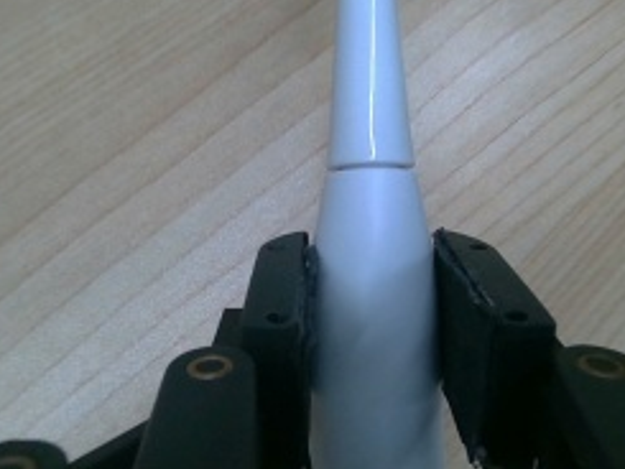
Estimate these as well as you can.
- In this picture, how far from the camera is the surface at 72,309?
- 0.128 m.
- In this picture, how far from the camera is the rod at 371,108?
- 0.096 m.
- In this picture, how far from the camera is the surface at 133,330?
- 0.127 m.
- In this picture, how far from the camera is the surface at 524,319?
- 0.074 m.
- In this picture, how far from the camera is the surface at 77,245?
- 0.130 m.
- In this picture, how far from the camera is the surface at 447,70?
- 0.140 m.
